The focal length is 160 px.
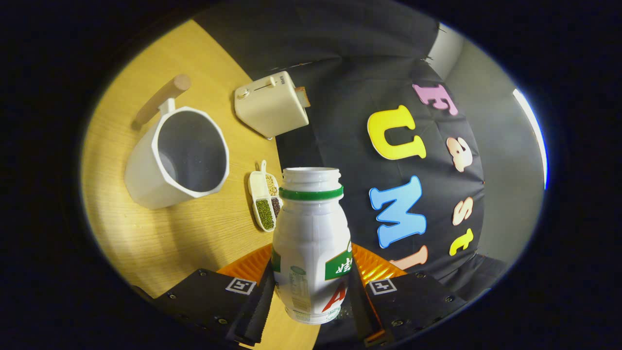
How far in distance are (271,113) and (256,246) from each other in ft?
1.33

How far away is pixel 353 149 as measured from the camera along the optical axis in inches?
28.00

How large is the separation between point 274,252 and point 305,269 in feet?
0.09

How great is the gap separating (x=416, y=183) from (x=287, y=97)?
709 mm

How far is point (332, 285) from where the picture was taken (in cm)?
8.9

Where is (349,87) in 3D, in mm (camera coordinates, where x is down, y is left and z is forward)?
(-597, -192, 721)

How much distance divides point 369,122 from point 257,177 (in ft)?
1.99

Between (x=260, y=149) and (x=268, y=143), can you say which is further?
(x=268, y=143)

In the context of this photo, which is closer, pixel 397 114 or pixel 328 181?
pixel 328 181

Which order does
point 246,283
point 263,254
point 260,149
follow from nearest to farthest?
point 246,283, point 263,254, point 260,149

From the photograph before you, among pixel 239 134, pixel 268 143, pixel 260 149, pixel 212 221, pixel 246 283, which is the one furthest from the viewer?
pixel 268 143

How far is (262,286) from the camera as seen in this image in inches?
2.88

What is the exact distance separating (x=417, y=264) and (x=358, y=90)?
117.6 cm

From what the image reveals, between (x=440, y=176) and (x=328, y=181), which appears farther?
(x=440, y=176)

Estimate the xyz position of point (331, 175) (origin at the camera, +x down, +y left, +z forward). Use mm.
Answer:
(-4, -10, 93)

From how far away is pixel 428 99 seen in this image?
674mm

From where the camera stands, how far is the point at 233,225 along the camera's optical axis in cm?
27.5

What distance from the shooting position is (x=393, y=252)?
67.7 cm

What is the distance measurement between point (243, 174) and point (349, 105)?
0.65m

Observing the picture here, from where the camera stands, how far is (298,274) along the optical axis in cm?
8.7

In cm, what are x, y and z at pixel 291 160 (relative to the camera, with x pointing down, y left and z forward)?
(-11.2, 10.8, 73.5)

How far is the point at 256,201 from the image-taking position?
38.0 cm

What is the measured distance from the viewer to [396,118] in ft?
2.28
